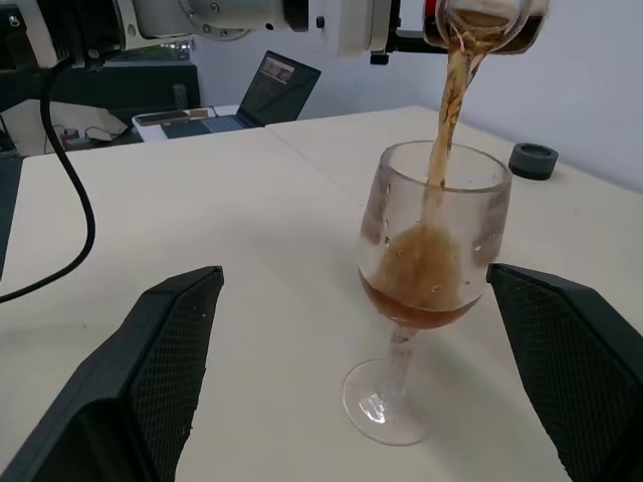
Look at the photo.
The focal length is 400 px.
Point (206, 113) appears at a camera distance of 1193 millimetres.
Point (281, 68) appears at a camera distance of 1131 millimetres.
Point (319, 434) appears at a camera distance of 247 millimetres.
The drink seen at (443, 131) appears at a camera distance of 193 millimetres.
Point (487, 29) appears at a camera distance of 188 millimetres.
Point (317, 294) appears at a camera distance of 357 millimetres.
